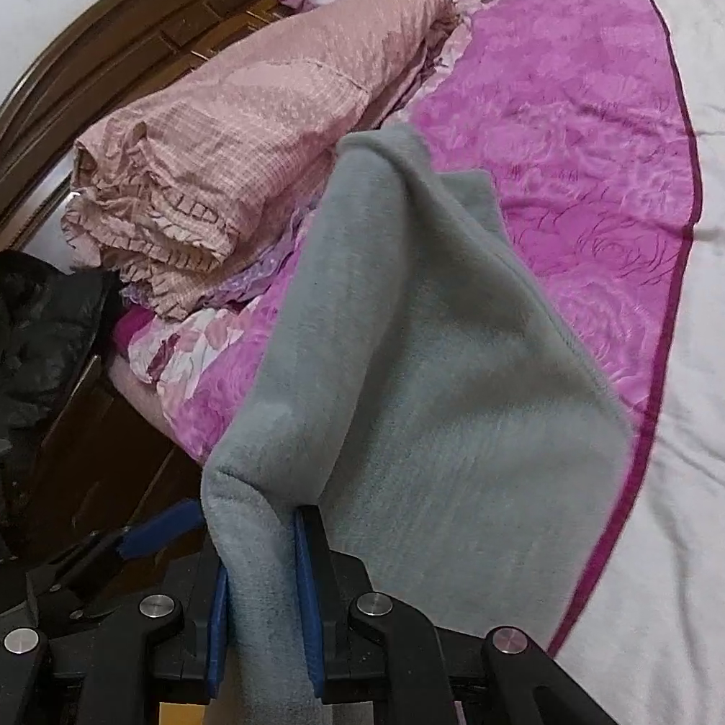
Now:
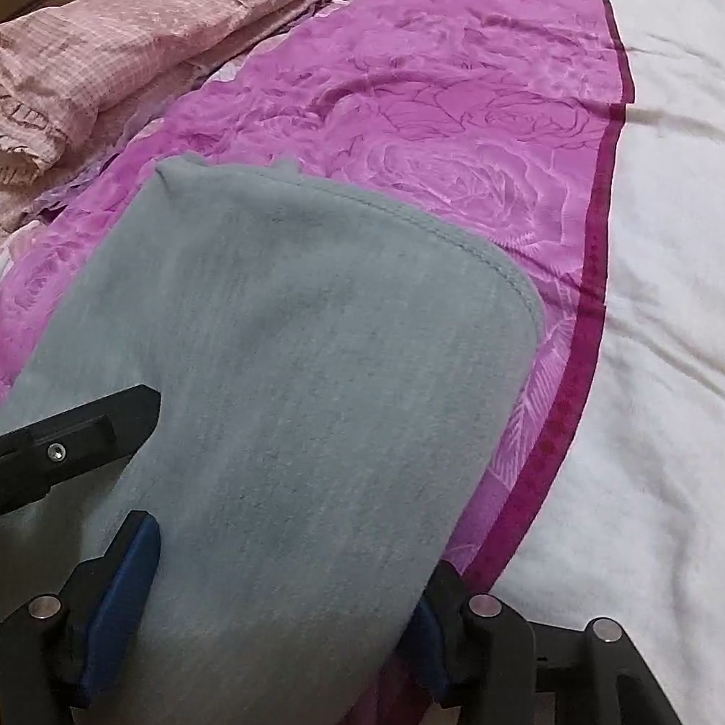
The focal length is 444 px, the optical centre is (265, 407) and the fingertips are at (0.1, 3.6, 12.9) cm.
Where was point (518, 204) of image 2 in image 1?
[613, 342]
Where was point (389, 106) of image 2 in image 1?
[522, 235]
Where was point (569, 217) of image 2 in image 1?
[645, 353]
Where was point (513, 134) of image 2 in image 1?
[612, 271]
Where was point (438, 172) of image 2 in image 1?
[562, 313]
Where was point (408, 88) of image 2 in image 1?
[533, 214]
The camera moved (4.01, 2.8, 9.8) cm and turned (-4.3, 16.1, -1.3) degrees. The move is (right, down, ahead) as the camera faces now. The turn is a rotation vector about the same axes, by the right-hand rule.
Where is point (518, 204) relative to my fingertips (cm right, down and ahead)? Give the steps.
In image 1: (613, 342)
Lens distortion: too large to triangulate
Depth by eye ≈ 13.1 cm
Right of the camera ≈ 9.3 cm
Down from the camera ≈ -7.5 cm
Offset = (right, down, depth) - fingertips = (9.3, -7.5, 13.1) - (0.1, 3.6, 12.9) = (9.2, -11.1, 0.2) cm
If I closed now, would that point be between the fingertips? no
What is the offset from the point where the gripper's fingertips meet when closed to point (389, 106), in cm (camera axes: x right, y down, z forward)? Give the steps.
In image 1: (522, 235)
Lens distortion: too large to triangulate
Depth by eye ≈ 20.8 cm
Right of the camera ≈ 7.2 cm
Down from the camera ≈ -17.5 cm
Offset = (right, down, depth) - fingertips = (7.2, -17.5, 20.8) - (0.1, 3.6, 12.9) = (7.1, -21.1, 7.9) cm
If I closed now, would that point be between the fingertips? no
